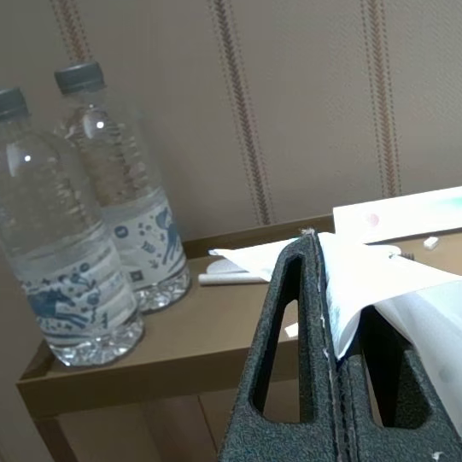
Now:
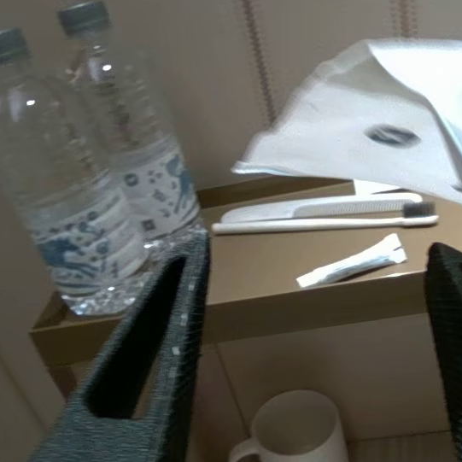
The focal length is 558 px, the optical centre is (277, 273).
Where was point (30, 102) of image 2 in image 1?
[27, 157]
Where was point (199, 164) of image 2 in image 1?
[185, 218]
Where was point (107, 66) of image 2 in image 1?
[100, 123]
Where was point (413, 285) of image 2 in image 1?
hidden
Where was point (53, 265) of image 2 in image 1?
[43, 315]
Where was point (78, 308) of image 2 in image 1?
[65, 359]
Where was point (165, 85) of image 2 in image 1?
[153, 142]
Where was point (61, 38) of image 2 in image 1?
[58, 97]
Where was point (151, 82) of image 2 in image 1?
[143, 139]
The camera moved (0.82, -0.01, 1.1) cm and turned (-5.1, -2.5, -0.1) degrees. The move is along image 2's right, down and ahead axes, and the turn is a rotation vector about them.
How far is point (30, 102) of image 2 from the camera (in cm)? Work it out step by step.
In image 1: (27, 157)
Lens distortion: small
Without the rotation = (27, 157) rotated by (5.1, 2.5, 0.1) degrees = (51, 106)
Parallax in x = 51 − 30 = 21 px
Pixels from centre = 51 − 277 = -226 px
Depth = (focal length × move right − pixels from centre × move ahead) ÷ parallax = (558 × 0.82 − (-226) × 1.1) ÷ 21 = (457.56 − (-248.6)) ÷ 21 = 706.16 ÷ 21 = 33.6 cm
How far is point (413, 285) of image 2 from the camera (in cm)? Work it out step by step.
In image 1: hidden, so can't triangulate
Estimated depth ≈ 33.0 cm
